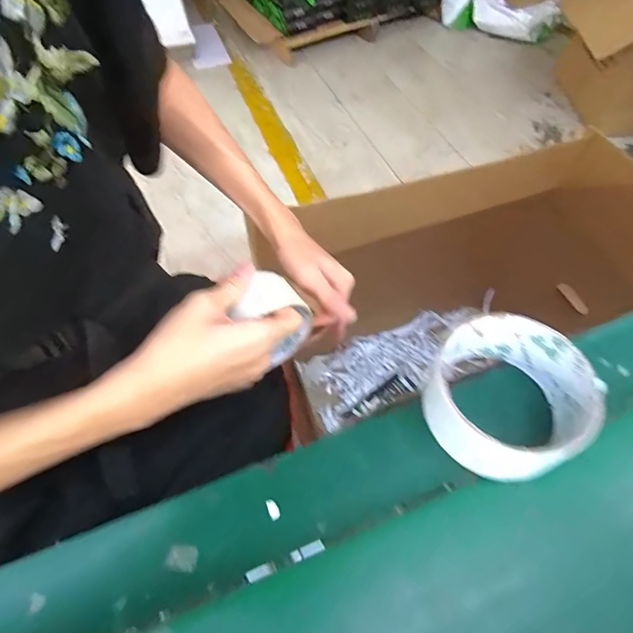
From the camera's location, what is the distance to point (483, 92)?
1745mm

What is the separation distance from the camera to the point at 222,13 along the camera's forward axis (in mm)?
2007

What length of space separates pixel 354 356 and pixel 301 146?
0.96 metres

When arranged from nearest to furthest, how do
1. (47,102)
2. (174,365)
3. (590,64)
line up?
(47,102) < (174,365) < (590,64)

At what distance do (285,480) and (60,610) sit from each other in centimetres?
12.0

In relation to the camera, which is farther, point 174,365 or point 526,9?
point 526,9

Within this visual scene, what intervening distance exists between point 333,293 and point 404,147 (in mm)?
1354

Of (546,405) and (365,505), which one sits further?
(546,405)

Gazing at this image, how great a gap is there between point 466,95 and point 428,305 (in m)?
1.18

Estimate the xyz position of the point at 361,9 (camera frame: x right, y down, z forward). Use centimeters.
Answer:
(21.4, -143.5, 183.6)

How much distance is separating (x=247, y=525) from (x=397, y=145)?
158.8 centimetres

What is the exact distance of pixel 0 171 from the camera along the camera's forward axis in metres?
0.21

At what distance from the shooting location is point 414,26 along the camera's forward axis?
2079 mm

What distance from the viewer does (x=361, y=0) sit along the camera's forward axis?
180.0 cm

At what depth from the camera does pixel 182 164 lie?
1.46 meters

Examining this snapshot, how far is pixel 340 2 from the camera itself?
1.80m

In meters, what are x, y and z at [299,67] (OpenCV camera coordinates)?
(-0.081, -1.153, 1.826)

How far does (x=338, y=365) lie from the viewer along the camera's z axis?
1.02 meters

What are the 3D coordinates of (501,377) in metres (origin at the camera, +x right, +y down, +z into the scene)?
(0.121, 0.040, 0.253)

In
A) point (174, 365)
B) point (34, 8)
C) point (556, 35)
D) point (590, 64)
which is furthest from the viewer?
point (556, 35)

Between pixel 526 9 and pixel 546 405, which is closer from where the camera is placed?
pixel 546 405

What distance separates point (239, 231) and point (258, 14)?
49.78 inches

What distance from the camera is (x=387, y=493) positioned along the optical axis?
21.3 centimetres
